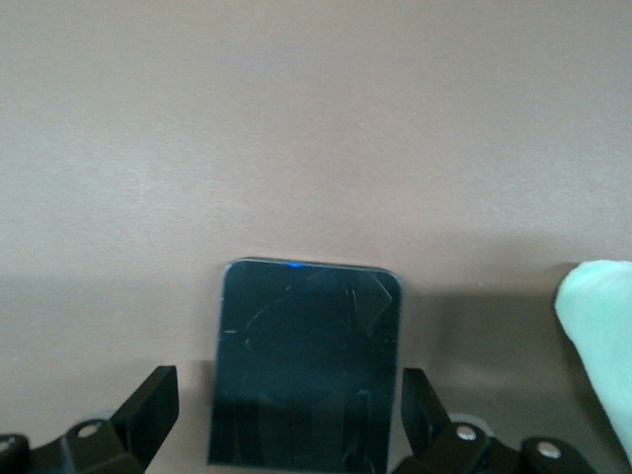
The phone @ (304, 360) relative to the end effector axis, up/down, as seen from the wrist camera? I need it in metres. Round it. up by 0.01
